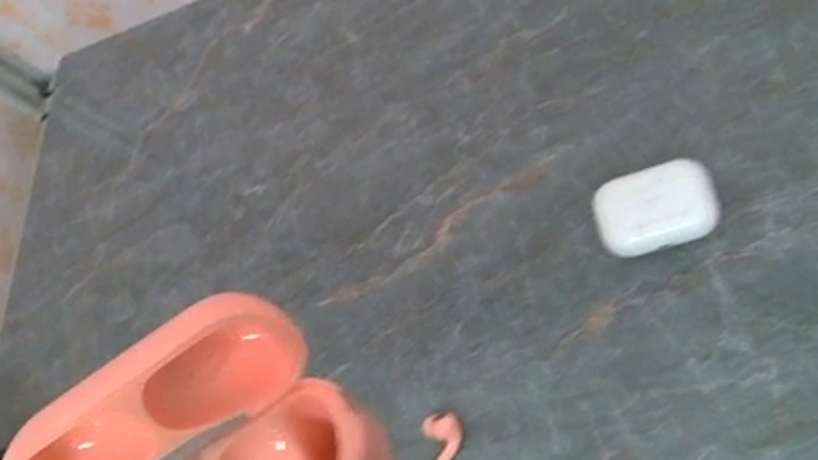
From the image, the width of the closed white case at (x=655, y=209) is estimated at 43 mm.
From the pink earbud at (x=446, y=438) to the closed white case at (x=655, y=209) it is 170 mm.
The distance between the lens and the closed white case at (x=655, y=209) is 414 mm.
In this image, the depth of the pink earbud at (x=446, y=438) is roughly 451 mm.
